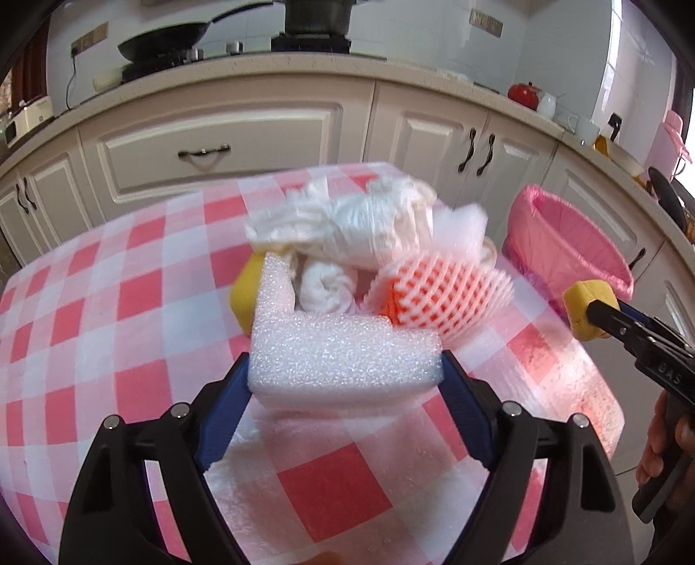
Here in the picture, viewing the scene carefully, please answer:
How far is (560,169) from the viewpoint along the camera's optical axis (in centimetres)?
56.0

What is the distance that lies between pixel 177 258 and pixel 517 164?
2.753 feet

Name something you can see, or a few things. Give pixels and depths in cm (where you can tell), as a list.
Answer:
- knotted white bag (347, 221): 17.5 cm
- pink foam net (438, 295)
- white foam block (342, 352): 10.9 cm
- table (108, 313)
- rolled tissue (326, 287): 20.5 cm

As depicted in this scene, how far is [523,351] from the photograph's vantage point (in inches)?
8.76

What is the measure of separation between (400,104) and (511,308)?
18.72 inches

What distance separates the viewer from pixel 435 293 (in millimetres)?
165

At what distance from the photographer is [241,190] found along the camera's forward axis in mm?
355

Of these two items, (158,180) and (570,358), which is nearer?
(570,358)

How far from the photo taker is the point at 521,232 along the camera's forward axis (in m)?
0.316

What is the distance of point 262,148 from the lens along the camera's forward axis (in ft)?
1.685

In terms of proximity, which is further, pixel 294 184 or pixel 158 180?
pixel 158 180

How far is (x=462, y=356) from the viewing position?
0.701 ft

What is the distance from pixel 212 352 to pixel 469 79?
124.2 centimetres

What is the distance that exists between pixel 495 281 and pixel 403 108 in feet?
1.601

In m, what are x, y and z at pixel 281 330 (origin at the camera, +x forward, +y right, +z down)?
(0.111, -0.028, 0.019)

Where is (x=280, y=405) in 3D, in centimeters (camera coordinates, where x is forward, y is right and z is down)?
(11.7, -3.1, 5.7)

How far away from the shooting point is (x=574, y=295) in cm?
15.6
